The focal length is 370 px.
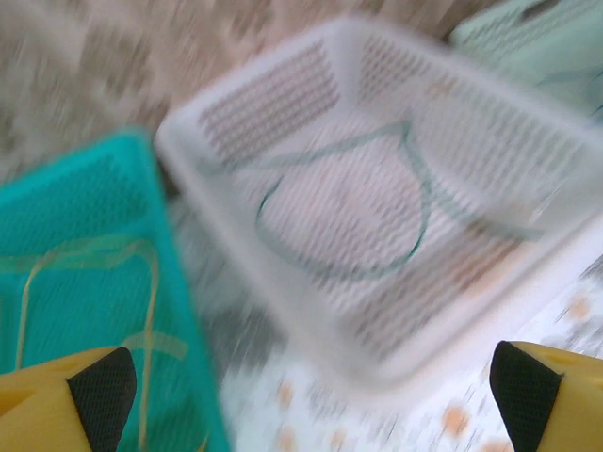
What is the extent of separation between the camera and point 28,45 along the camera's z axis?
31.3 centimetres

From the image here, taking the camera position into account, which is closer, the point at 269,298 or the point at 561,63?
the point at 269,298

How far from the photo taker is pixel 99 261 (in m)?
0.42

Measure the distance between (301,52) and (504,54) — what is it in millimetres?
251

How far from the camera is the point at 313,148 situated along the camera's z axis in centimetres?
45.0

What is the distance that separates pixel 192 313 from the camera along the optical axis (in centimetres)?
25.2

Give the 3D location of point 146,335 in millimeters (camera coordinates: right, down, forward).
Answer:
(-156, 108, 360)

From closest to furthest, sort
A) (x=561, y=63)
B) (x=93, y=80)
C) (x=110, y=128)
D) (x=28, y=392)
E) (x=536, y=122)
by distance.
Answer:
(x=28, y=392) < (x=536, y=122) < (x=93, y=80) < (x=110, y=128) < (x=561, y=63)

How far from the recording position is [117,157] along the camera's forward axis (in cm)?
38.2

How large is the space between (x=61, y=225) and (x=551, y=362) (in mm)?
465

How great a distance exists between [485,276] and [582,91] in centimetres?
26.9

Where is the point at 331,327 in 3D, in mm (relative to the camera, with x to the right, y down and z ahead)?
(24, 90, 330)

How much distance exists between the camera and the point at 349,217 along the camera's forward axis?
387 mm

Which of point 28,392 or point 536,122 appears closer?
point 28,392

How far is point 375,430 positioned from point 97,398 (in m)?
0.26

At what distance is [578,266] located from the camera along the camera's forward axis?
21.8 centimetres

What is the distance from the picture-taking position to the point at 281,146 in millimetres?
458

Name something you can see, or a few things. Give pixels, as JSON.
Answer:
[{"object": "yellow cable", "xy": [153, 292]}]
